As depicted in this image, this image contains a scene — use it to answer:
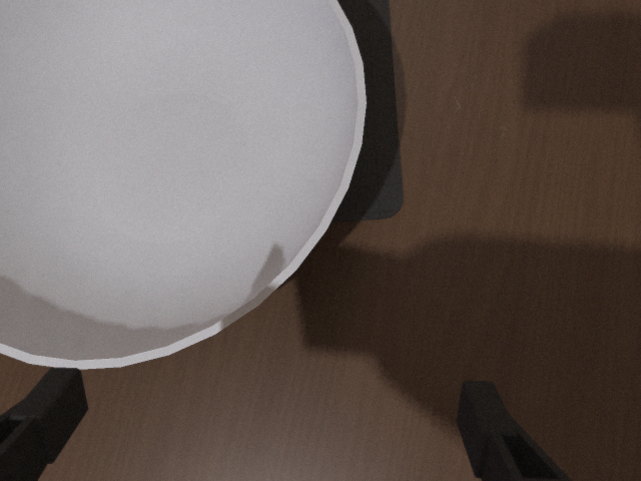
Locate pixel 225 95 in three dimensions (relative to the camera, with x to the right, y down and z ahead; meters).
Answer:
(-0.047, -0.072, 0.239)

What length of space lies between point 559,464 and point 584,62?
17.4cm

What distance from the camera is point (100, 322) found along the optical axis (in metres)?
0.20

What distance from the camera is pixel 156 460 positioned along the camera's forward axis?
20.0 cm

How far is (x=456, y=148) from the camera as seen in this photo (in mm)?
220

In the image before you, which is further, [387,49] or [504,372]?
[387,49]

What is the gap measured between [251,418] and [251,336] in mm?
33

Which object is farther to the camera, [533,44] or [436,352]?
[533,44]

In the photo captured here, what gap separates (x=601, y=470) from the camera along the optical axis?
176mm

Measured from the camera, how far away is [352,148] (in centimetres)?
17.1

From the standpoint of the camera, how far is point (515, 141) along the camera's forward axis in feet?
0.71

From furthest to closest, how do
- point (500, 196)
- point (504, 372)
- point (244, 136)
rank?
point (244, 136)
point (500, 196)
point (504, 372)

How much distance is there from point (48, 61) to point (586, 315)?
0.27 metres

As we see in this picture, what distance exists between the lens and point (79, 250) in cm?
22.3

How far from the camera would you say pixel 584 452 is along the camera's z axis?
0.587 feet

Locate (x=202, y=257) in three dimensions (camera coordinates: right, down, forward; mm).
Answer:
(-52, 7, 216)

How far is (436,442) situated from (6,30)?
0.26 meters
